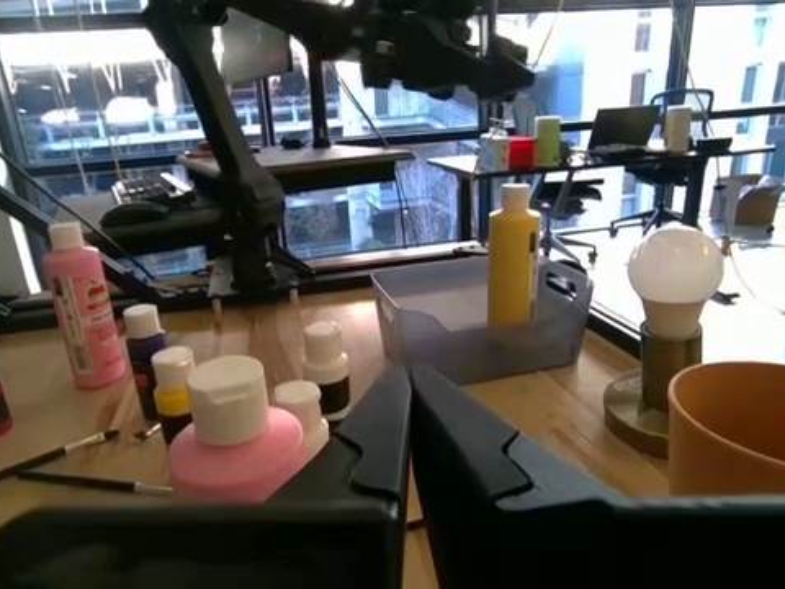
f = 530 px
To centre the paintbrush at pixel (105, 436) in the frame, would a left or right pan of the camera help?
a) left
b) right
a) left
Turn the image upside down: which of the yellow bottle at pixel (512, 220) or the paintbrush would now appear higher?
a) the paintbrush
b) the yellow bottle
a) the paintbrush
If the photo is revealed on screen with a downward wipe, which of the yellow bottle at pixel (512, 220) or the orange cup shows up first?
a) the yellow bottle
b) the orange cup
a) the yellow bottle
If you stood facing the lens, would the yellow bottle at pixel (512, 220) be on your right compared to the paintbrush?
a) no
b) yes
a) no
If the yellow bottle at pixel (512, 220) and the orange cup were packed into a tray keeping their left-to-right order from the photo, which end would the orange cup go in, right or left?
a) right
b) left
a) right
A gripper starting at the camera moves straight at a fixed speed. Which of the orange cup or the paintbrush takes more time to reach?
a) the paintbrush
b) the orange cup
a) the paintbrush
